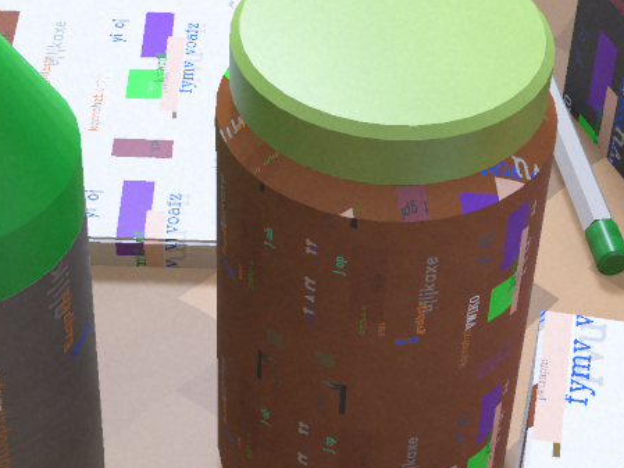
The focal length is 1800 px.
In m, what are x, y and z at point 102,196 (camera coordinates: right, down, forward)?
(-0.058, -0.010, 0.499)

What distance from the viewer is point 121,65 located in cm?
54.3

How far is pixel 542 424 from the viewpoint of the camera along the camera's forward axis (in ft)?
0.952

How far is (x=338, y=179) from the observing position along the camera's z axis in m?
0.348

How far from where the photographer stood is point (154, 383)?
0.461 meters

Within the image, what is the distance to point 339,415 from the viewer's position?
15.16 inches

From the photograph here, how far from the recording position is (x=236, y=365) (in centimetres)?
39.8

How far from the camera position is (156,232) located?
0.489m

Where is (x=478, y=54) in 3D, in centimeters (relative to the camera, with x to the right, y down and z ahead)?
(3.3, -3.5, 35.3)

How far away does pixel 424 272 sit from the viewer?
0.356 m

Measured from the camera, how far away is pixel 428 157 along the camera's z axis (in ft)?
1.114

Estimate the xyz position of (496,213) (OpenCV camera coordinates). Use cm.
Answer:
(3.6, -0.4, 35.4)
